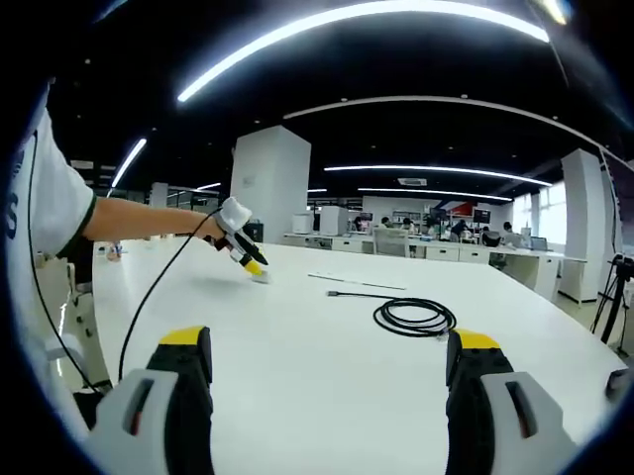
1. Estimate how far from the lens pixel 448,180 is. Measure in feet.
16.2 feet
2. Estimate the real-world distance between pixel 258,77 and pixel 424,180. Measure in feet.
15.2 feet
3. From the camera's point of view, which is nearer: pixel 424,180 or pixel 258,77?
pixel 258,77
